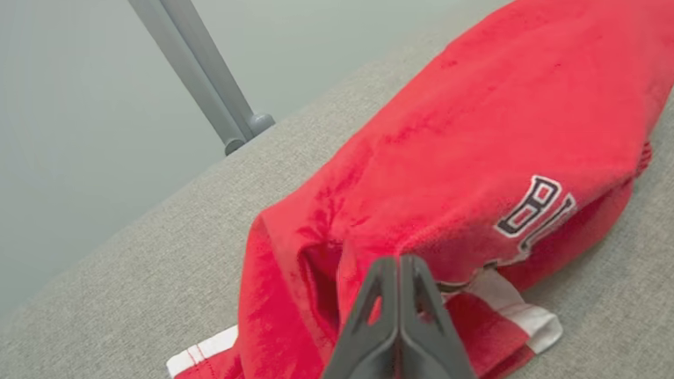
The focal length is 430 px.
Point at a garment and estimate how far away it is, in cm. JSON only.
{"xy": [484, 173], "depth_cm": 14.4}
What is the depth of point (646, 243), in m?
0.200
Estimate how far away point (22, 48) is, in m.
0.456
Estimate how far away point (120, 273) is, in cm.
29.3
